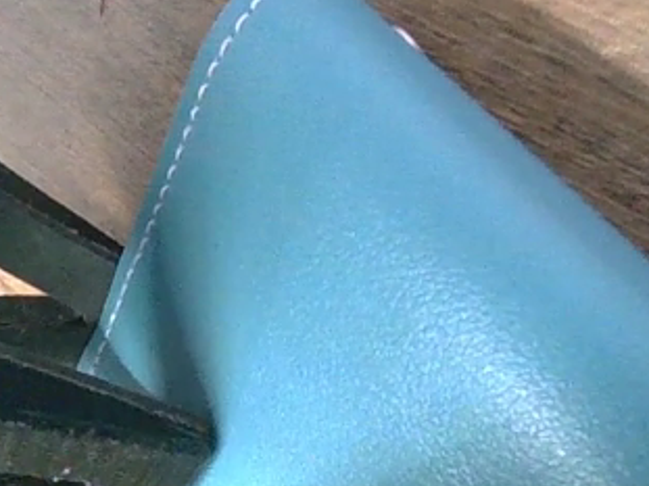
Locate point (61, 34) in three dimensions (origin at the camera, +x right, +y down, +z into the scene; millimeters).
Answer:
(-44, -35, 139)

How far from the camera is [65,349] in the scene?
0.121m

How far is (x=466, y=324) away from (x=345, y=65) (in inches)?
1.17

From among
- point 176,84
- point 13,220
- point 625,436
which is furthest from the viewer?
point 176,84

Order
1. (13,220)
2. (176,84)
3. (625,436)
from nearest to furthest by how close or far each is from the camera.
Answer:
(625,436)
(13,220)
(176,84)

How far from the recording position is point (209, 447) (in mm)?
106

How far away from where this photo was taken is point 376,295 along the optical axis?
8.4 cm

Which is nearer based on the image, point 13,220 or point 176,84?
point 13,220

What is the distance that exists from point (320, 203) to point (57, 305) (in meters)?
0.056

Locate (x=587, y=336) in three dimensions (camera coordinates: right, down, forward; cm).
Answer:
(2.3, 0.8, 7.2)

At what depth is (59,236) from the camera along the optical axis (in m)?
0.109

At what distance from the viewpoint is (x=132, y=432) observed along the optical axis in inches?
3.73

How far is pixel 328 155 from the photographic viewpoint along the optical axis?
3.40 inches

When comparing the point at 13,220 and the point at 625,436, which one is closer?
the point at 625,436

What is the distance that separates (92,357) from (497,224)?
0.232 feet

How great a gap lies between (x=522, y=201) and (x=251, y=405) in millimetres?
42

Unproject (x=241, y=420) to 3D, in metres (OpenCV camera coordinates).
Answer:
(-0.011, 0.022, 0.101)

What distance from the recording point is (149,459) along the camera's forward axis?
0.324ft

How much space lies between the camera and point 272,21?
0.296ft

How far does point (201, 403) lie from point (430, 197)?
46 mm

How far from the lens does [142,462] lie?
0.322ft

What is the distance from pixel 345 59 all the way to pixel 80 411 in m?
0.048

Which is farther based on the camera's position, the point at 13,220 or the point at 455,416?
the point at 13,220
